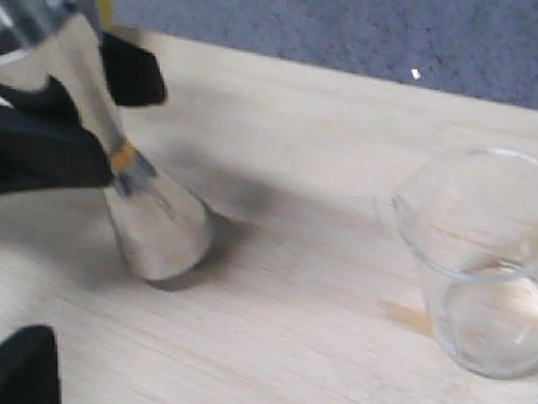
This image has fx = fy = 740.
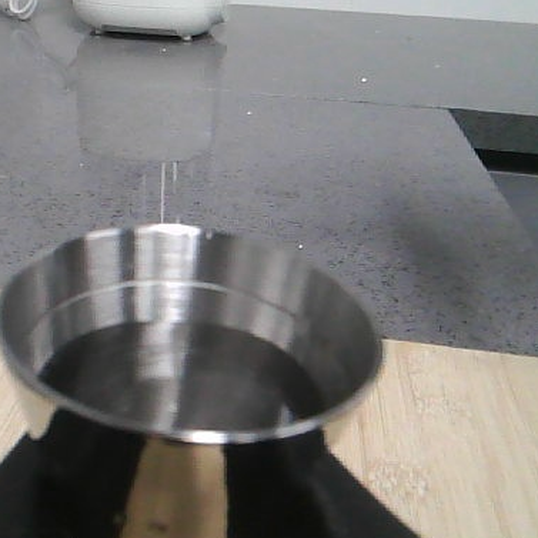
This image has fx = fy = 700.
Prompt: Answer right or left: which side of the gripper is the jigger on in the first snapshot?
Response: left

